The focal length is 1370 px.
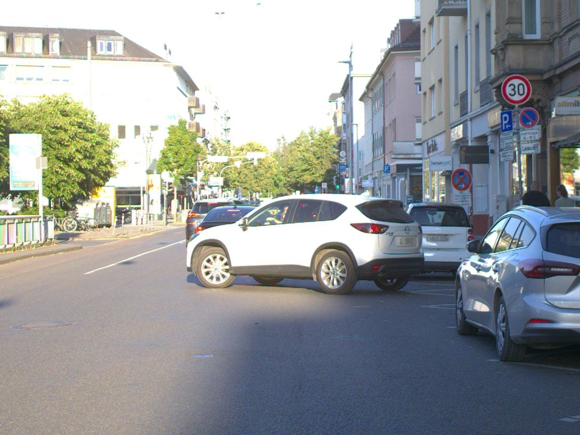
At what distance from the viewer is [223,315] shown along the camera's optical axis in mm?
18011

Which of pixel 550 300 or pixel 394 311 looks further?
pixel 394 311

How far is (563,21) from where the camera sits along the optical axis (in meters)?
33.7

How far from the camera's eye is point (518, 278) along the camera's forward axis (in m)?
12.5

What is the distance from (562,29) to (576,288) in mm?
22774

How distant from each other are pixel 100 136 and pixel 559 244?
66.4 metres

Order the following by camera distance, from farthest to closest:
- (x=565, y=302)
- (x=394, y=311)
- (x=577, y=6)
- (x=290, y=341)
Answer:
(x=577, y=6), (x=394, y=311), (x=290, y=341), (x=565, y=302)

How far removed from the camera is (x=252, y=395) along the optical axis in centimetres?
1056

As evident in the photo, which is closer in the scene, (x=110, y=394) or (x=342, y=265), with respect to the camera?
(x=110, y=394)

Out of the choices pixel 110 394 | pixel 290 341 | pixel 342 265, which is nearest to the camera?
pixel 110 394

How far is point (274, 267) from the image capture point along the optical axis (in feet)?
77.4

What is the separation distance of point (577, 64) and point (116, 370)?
2124 cm

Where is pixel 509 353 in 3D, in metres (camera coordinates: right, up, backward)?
(2.09, -1.29, -13.09)

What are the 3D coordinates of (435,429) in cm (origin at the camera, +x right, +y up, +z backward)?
(96, -139, -908)

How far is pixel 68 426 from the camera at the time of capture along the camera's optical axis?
29.5 ft

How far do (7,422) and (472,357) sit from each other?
553 cm

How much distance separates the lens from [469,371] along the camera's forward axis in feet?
40.2

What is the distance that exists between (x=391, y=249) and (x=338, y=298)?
1.40 metres

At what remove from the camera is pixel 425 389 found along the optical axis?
1100 cm

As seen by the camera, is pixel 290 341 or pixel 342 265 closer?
pixel 290 341

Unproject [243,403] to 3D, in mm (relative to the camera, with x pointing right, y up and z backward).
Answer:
(-346, -1361, -10125)

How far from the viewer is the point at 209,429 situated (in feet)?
29.4

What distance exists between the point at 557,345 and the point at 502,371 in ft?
1.90
